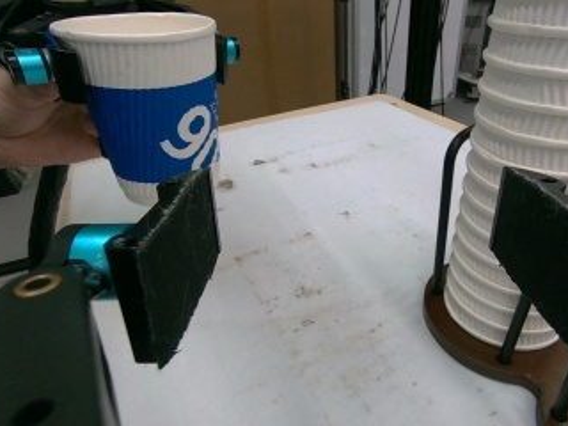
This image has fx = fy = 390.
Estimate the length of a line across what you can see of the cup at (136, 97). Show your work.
Actual size ≈ 6.5 cm
Endpoints: (93, 117), (215, 63)
Apparent size = sqrt((215 - 93)^2 + (117 - 63)^2) = 133 px
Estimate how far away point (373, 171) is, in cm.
47.2
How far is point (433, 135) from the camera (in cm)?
56.0
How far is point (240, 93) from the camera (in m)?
1.854
